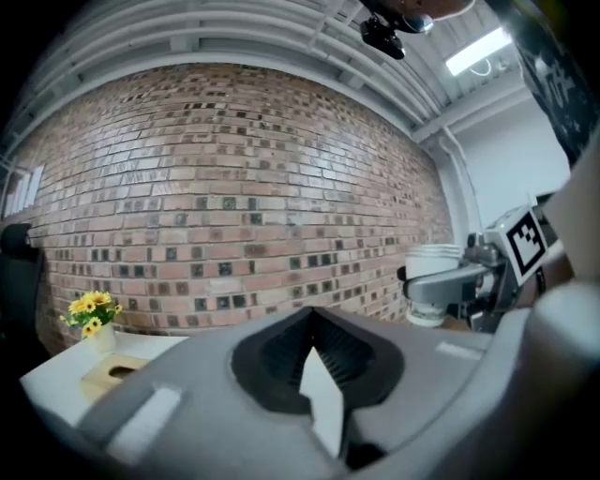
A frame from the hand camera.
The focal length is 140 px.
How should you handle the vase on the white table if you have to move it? Grip it gently around its body and keep it upright so that it doesn't tip over.
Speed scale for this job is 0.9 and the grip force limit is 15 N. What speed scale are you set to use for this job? 0.9
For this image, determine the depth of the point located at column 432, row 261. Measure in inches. About 4.5 inches.
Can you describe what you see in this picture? A wide-angle view past a grey gripper with black fingers shows a brick wall, a white table with yellow flowers and a tan box, and another device with a black-and-white marker on the right.
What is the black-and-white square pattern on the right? It is a printed fiducial marker, the kind used for visual tracking.
